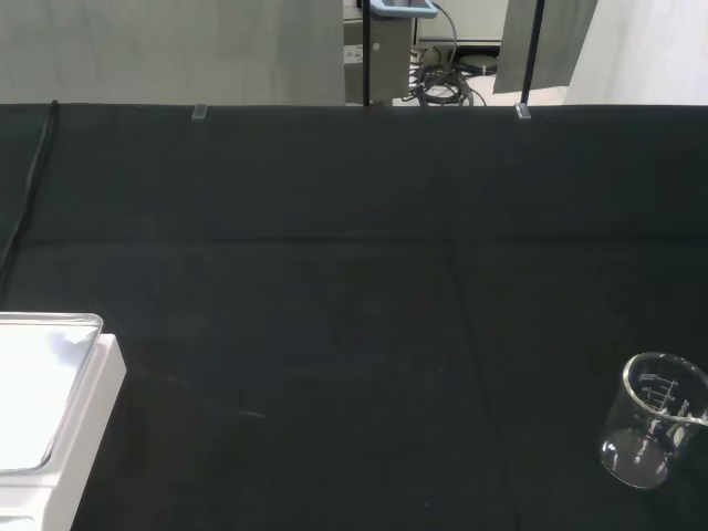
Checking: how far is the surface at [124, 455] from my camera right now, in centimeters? 58.7cm.
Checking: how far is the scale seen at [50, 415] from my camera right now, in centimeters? 54.9cm.
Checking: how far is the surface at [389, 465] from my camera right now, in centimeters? 58.3cm.
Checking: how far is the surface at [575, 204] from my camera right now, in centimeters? 87.8cm.
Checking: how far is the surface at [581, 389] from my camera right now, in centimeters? 64.8cm.
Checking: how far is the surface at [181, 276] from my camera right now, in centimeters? 76.3cm.
